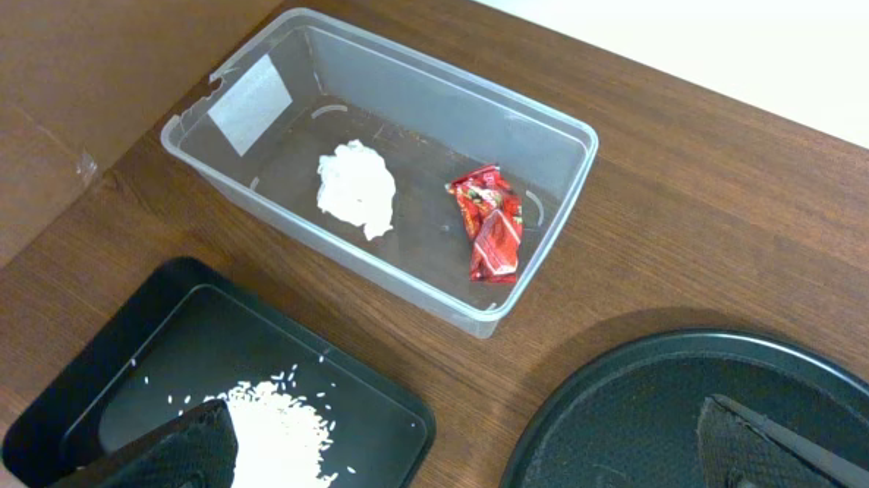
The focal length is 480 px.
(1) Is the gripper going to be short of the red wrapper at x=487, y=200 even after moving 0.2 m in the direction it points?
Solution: yes
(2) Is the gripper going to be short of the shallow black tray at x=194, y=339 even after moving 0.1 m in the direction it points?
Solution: yes
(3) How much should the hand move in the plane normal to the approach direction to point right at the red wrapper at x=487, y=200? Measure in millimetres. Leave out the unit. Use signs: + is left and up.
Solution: (-14, -72)
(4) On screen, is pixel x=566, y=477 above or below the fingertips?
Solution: below
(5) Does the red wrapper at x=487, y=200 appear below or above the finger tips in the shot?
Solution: above
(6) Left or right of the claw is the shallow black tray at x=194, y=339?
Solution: left
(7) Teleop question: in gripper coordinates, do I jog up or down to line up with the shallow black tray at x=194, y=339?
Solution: down
